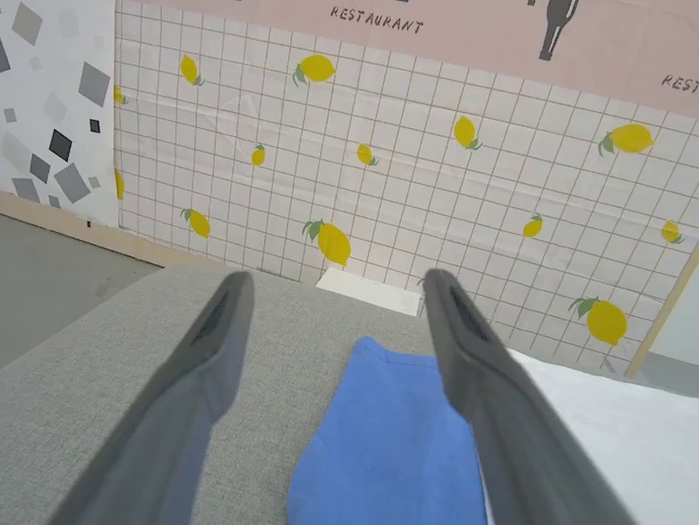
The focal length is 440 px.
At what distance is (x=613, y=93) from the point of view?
2.584 ft

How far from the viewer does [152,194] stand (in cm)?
107.5

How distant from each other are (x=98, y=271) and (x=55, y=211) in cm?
25.3

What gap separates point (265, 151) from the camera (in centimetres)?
96.4

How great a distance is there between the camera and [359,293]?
959 millimetres

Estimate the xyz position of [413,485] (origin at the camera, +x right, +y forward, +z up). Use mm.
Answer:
(40, 279, -138)

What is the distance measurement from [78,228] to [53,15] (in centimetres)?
53.8

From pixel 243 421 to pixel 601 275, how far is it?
840 mm

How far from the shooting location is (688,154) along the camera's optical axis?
31.37 inches

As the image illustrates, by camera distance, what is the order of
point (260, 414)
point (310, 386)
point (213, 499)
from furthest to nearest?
point (310, 386)
point (260, 414)
point (213, 499)

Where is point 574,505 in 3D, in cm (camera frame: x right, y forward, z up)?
(3.5, 7.1, -3.8)

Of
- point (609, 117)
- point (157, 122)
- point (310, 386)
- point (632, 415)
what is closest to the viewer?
point (310, 386)

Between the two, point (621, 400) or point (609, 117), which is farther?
point (609, 117)

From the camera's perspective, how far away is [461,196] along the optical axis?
2.996 ft

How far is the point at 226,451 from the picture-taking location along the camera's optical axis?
278mm

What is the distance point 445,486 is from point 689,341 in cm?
112.4

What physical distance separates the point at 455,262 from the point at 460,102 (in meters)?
0.327

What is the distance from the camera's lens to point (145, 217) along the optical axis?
43.64 inches

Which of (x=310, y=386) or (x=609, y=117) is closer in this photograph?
(x=310, y=386)

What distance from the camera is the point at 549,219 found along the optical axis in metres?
0.892

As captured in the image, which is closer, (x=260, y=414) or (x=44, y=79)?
(x=260, y=414)

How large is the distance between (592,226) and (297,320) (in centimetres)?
69.7

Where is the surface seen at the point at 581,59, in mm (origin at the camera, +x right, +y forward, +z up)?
(403, 778, 355)
